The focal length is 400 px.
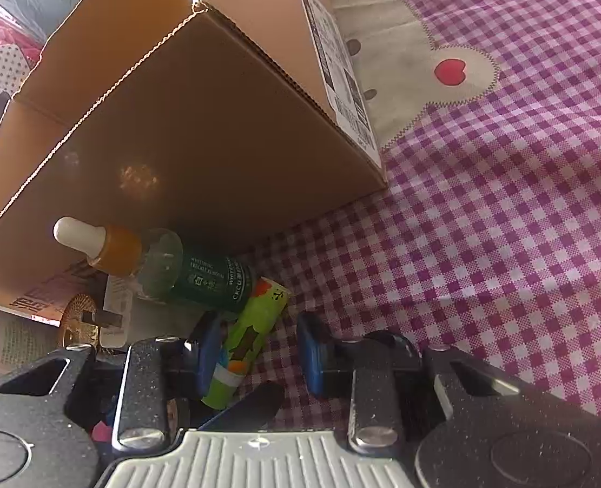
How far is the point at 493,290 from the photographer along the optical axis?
0.419 feet

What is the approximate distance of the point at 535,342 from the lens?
11.5 centimetres

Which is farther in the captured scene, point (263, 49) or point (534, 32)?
point (534, 32)

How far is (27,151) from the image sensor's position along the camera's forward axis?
312 millimetres

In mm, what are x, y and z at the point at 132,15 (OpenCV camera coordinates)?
(-129, -180, 262)

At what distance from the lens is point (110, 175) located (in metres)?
0.131

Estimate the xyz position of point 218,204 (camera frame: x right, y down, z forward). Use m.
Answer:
(-0.033, -0.016, 0.160)

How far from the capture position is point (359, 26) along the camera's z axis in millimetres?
208

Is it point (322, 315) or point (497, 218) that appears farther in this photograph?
point (322, 315)

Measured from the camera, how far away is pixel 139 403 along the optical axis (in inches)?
2.58

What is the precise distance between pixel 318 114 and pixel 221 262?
8.2 centimetres

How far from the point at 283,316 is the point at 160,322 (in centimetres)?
5.8

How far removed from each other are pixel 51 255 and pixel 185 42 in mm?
150

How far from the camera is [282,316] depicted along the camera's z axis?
17.7 centimetres

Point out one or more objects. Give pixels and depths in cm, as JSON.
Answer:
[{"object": "dropper bottle", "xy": [176, 269], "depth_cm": 15.2}, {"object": "open cardboard box", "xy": [182, 115], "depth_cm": 11.2}, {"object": "checked cloth", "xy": [505, 234], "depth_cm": 13.2}, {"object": "green tube", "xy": [249, 334], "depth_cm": 16.9}]

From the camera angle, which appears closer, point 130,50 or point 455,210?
point 455,210

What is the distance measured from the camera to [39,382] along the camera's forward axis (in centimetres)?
6.9

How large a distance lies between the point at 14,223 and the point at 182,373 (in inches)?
5.01
